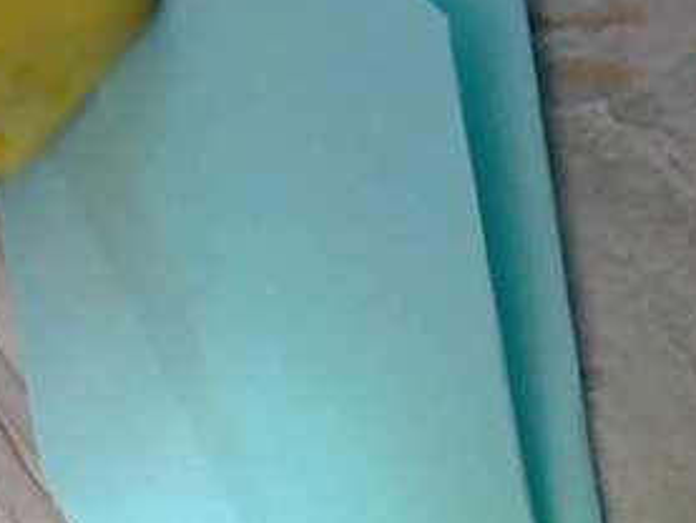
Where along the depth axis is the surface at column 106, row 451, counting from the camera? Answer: 0.124 metres
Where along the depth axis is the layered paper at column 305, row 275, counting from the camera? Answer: 0.085 metres
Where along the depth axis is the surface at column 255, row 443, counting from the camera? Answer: 0.095 metres
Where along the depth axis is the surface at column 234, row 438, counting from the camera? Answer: 0.098 metres
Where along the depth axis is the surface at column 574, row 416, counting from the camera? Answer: 0.068 metres
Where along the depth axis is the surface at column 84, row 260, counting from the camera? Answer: 0.120 metres
